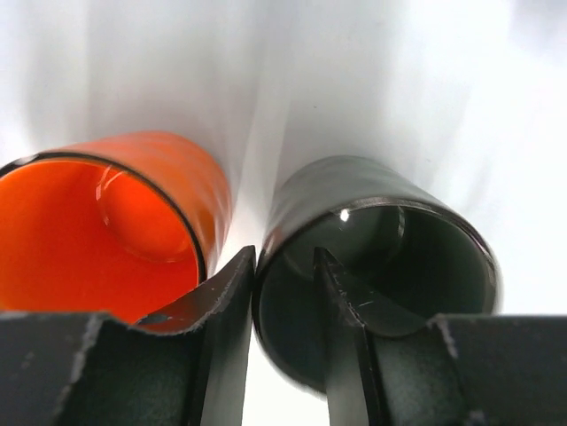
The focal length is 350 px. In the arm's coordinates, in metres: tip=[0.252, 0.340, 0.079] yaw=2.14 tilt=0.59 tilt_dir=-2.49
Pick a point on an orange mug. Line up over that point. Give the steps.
Orange mug: pixel (115, 222)
Going straight down, the gripper lands at: (291, 213)
Error right in the picture ≈ -0.103 m
Error up in the picture ≈ -0.003 m
Picture right, in the arm's axes = (cos(yaw), sin(yaw)) = (cos(2.14), sin(2.14)) = (-0.539, 0.842)
Picture up, in the arm's axes = (-sin(yaw), cos(yaw)) = (-0.842, -0.539)
Move = error right × picture right + error up × picture up = -0.103 × (-0.539, 0.842) + (-0.003) × (-0.842, -0.539) = (0.058, -0.085) m
Target = tip + move = (0.252, 0.340) + (0.058, -0.085) = (0.310, 0.255) m
Distance to move = √(0.058² + (-0.085)²) = 0.103 m
Lined up to begin with (within 0.02 m)? 0.103 ≥ 0.02, so no
